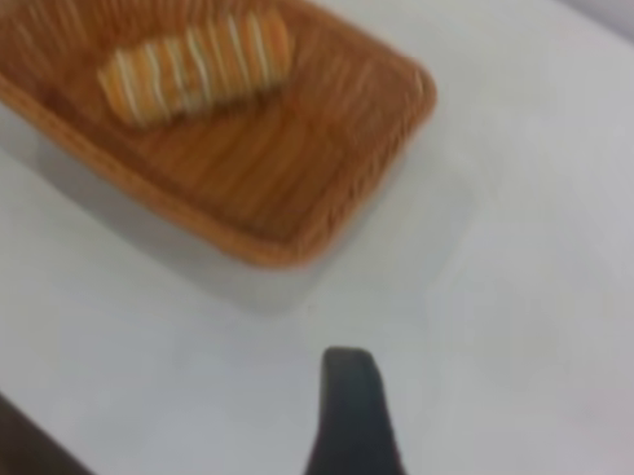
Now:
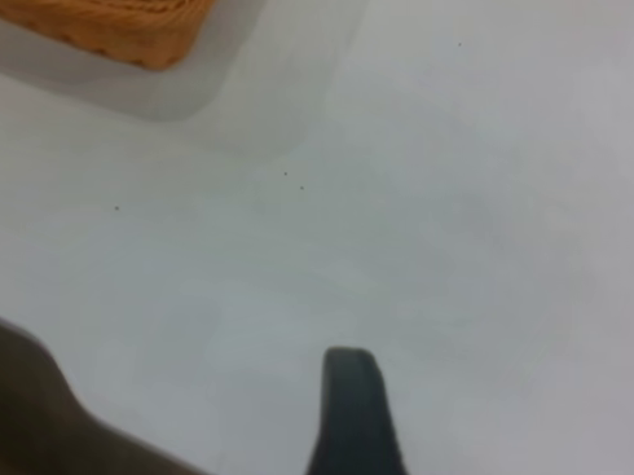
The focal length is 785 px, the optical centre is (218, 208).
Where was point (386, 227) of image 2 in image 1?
[433, 463]
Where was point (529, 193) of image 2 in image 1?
[570, 460]
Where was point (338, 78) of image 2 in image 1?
[419, 308]
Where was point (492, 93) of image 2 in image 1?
[556, 354]
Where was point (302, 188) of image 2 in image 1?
hidden
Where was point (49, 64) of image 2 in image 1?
[173, 243]
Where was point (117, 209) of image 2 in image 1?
[202, 390]
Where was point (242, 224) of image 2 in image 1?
[306, 430]
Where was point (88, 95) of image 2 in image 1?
[199, 278]
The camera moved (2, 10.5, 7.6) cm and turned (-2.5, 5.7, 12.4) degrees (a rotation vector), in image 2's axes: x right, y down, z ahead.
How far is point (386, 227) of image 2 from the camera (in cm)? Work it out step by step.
Same point in image 1: (433, 463)
Lens distortion: small
Without the rotation = (433, 463) rotated by (2.5, -5.7, -12.4) degrees = (393, 378)
Disparity in y = 378 - 227 = 151 px
Pixels from centre = 378 - 208 = 170 px
Depth = (focal length * move down - pixels from centre * move ahead) / disparity = (785 * 10.5 - 170 * 7.6) / 151 = (8242.5 - 1292) / 151 = 6950.5 / 151 = 46.0 cm
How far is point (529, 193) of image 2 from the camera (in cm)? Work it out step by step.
Same point in image 1: (570, 460)
Lens distortion: small
Without the rotation = (570, 460) rotated by (2.5, -5.7, -12.4) degrees = (517, 345)
Disparity in y = 345 - 193 = 152 px
Pixels from centre = 345 - 208 = 137 px
Depth = (focal length * move down - pixels from centre * move ahead) / disparity = (785 * 10.5 - 137 * 7.6) / 152 = (8242.5 - 1041.2) / 152 = 7201.3 / 152 = 47.4 cm
